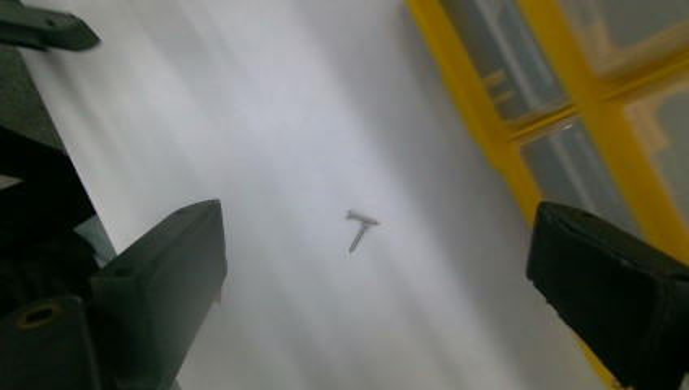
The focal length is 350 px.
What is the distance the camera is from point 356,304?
0.873ft

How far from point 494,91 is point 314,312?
201mm

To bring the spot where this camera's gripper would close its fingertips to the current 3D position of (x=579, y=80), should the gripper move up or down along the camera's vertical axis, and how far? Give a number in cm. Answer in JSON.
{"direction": "up", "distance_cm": 5.5}

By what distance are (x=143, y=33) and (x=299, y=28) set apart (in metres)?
0.121

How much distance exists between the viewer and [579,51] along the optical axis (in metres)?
0.146

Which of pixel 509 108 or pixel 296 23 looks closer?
pixel 509 108

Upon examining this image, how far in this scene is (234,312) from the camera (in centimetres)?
26.7

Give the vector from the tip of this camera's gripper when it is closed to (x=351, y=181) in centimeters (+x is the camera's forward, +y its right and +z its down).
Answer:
(15.5, -0.3, -1.6)

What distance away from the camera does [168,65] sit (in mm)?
270

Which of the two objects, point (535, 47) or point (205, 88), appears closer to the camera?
point (535, 47)

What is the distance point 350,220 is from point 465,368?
14.1 cm

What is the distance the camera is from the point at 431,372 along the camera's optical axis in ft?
0.867

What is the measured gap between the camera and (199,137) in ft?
0.884

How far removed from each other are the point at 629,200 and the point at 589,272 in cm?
10.5

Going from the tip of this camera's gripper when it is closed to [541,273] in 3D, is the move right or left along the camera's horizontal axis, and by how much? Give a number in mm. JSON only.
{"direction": "right", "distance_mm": 43}

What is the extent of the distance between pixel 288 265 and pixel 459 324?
0.445 feet

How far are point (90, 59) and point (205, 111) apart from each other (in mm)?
99

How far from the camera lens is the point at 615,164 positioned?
0.152 meters

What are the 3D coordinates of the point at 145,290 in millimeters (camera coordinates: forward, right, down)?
(61, -34, 17)

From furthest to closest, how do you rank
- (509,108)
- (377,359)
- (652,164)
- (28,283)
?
(28,283), (377,359), (509,108), (652,164)

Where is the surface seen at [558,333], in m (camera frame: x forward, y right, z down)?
(0.263, 0.161, 0.105)

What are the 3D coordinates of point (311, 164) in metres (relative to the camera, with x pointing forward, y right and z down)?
(0.268, -0.025, -0.022)

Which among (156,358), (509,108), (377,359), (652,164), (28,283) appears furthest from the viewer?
(28,283)

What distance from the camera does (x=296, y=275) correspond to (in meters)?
0.267

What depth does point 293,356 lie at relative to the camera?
26.6 cm

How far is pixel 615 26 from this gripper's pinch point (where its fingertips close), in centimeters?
11.2

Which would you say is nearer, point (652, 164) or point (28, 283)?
point (652, 164)
